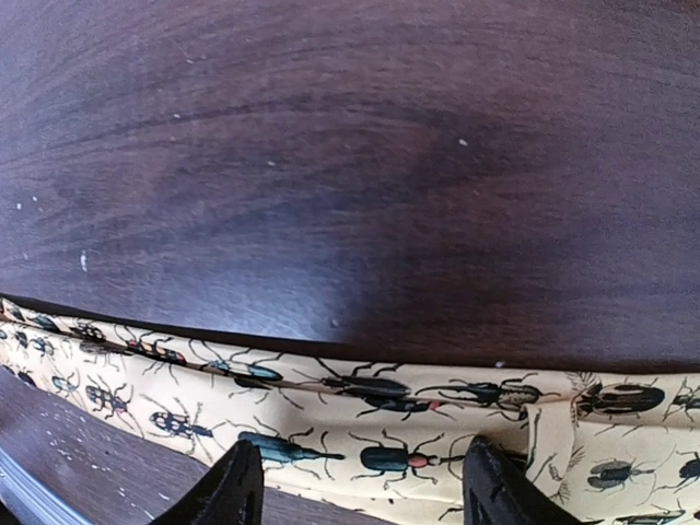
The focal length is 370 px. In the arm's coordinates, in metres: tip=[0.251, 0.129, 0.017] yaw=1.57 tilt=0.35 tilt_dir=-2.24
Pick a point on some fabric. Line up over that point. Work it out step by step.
Fabric: pixel (368, 438)
Spot straight below the gripper: (361, 458)
Gap right in the image ≈ 0.001 m
Gap up in the image ≈ 0.007 m
Image right, in the arm's axes = (cos(yaw), sin(yaw)) = (cos(1.57), sin(1.57)) = (0.001, 1.000)
Image up, in the arm's axes = (-sin(yaw), cos(yaw)) = (-1.000, 0.001)
Move = gap right × image right + gap up × image up = 0.001 × (0.001, 1.000) + 0.007 × (-1.000, 0.001) = (-0.007, 0.001) m
Target = tip + move = (0.251, 0.129) + (-0.007, 0.001) = (0.244, 0.130) m
Distance to move = √((-0.007)² + 0.001²) = 0.007 m
Already lined up (within 0.02 m)? 0.007 < 0.02, so yes
